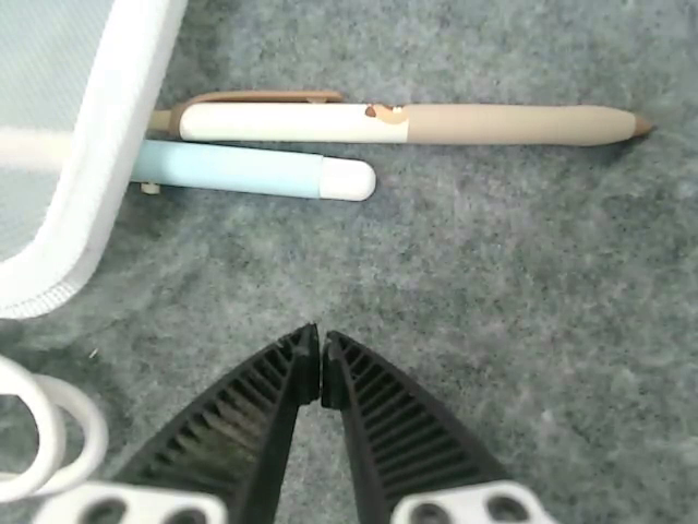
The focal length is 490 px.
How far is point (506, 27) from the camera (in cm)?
14.8
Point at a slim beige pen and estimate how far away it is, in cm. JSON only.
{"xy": [245, 115], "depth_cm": 14.1}
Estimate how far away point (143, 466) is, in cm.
8.3
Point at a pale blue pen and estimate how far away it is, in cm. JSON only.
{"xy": [204, 166], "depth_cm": 13.8}
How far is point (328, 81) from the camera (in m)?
0.148
